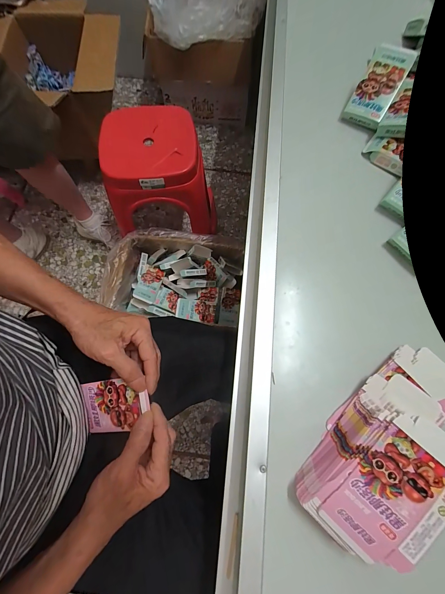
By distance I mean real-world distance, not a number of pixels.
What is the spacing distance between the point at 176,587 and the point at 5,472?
358mm

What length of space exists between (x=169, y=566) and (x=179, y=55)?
1.552 metres

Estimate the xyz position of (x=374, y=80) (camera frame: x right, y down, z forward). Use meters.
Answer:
(0.262, -0.373, 0.442)

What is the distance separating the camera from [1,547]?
0.214 meters

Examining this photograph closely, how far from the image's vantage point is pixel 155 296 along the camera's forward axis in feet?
2.671

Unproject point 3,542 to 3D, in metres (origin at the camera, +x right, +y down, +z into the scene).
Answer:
(-0.184, 0.206, 0.214)

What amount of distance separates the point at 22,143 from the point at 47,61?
693 millimetres

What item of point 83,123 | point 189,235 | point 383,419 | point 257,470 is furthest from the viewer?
point 83,123

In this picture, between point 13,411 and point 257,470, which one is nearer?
point 13,411

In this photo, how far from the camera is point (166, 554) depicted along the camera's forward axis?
0.398 meters

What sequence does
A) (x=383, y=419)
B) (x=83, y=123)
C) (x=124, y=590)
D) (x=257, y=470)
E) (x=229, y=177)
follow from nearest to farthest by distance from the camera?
(x=383, y=419) → (x=257, y=470) → (x=124, y=590) → (x=83, y=123) → (x=229, y=177)

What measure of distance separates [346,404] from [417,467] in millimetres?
83

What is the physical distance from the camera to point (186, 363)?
43.5cm

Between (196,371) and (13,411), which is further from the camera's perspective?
(196,371)

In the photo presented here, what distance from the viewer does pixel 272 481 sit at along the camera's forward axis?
1.529 feet

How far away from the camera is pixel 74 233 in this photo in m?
1.182

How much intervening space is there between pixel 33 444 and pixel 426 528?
14.57 inches

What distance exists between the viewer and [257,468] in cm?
29.5

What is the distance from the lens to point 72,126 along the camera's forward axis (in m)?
0.965

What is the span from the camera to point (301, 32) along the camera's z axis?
0.528 m

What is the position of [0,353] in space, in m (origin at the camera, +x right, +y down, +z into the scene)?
(-0.222, 0.056, 0.257)

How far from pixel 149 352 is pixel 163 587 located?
373 millimetres

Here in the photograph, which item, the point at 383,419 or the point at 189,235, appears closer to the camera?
the point at 383,419
